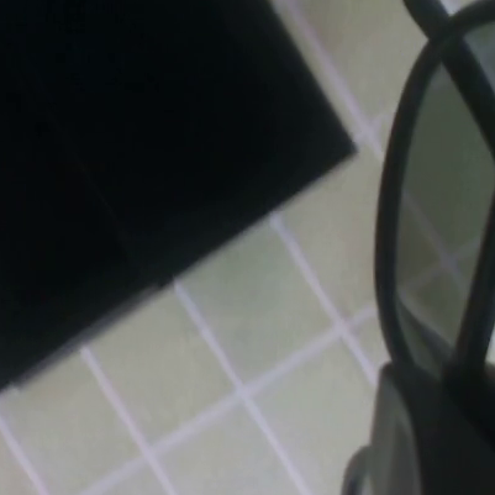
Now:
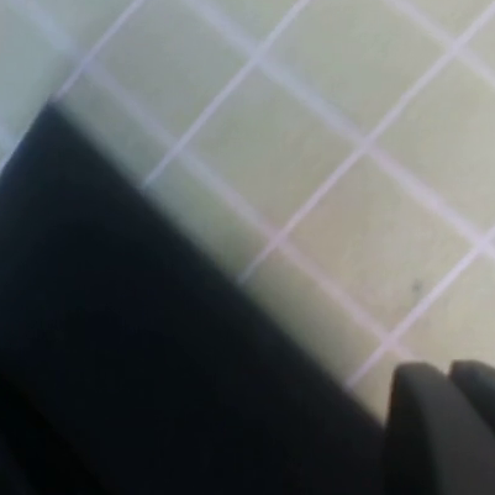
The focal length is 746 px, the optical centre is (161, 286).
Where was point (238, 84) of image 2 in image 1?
out of view
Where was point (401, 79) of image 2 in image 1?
out of view
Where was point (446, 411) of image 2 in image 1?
on the gripper
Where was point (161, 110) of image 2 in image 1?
out of view
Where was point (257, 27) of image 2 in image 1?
out of view
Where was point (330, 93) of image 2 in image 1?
out of view
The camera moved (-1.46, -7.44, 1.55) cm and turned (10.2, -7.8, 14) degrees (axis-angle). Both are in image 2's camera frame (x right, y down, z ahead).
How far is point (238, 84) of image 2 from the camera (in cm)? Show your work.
Match in image 1: out of view, so can't triangulate
Depth ≈ 26.5 cm
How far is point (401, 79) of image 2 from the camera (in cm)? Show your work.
Match in image 1: out of view, so can't triangulate
Depth ≈ 25.2 cm
